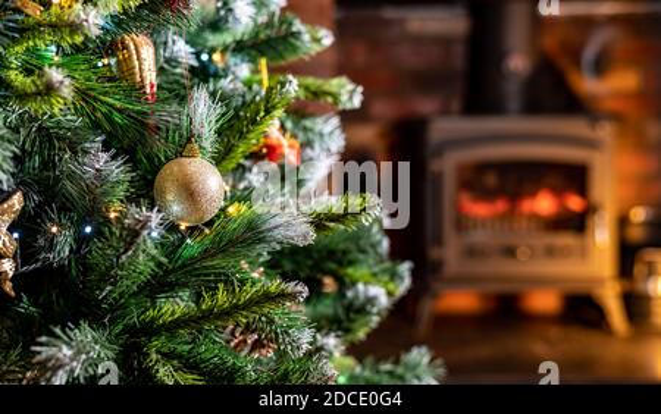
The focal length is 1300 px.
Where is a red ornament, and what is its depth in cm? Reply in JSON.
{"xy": [281, 147], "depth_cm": 140.0}
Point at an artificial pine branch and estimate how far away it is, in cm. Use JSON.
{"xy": [224, 307], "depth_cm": 113.6}
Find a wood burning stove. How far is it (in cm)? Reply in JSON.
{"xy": [522, 209], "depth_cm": 351.4}
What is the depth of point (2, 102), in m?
1.117
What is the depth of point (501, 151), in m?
3.421
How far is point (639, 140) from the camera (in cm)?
390.5
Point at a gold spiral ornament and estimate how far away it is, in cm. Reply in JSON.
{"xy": [137, 62], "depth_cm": 121.7}
